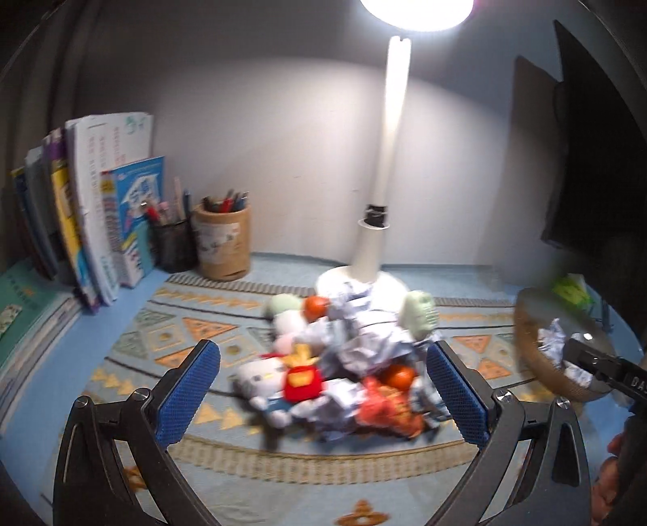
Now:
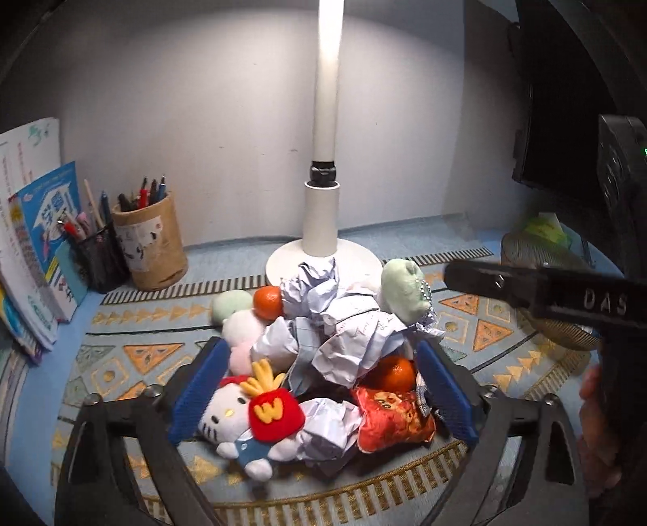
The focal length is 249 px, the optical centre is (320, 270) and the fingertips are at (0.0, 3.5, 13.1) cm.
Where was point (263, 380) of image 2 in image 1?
[301, 357]
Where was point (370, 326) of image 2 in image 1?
[385, 333]
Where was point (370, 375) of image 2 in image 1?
[379, 373]
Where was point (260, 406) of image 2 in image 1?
[294, 373]
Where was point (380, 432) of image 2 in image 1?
[376, 410]
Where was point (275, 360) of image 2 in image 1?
[312, 347]
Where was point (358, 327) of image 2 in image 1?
[376, 331]
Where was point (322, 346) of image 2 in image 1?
[347, 343]
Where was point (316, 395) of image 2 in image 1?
[338, 377]
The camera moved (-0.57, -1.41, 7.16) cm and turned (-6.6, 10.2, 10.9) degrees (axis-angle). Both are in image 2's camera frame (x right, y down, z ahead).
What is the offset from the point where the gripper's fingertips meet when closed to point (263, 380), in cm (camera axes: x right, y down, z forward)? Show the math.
Match in image 1: (301, 357)
Lens distortion: too large to triangulate
Depth by eye ≈ 16.3 cm
Right of the camera ≈ -4.2 cm
Down from the camera ≈ 8.0 cm
From the fingertips = (right, down, depth) − fingertips = (-4.2, 8.0, 16.3) − (0.0, 3.5, 13.1) = (-4.2, 4.5, 3.2) cm
Between the fingers? no
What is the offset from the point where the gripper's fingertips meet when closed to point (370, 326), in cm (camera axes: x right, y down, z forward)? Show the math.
Match in image 1: (385, 333)
Lens distortion: small
Without the rotation = (385, 333) rotated by (6.6, -10.2, -10.9) degrees = (346, 293)
Disparity in y = 293 − 326 = -33 px
Pixels from centre = 293 − 270 = 23 px
Depth = (focal length × move down − pixels from centre × move ahead) ÷ disparity = (249 × (-1.41) − 23 × 7.16) ÷ (-33) = (-351.09 − 164.68) ÷ (-33) = -515.77 ÷ (-33) = 15.6 cm
Right of the camera ≈ 3.2 cm
Down from the camera ≈ 3.7 cm
From the fingertips = (right, down, depth) − fingertips = (3.2, 3.7, 15.6) − (0.0, 3.5, 13.1) = (3.2, 0.2, 2.5) cm
Between the fingers? no
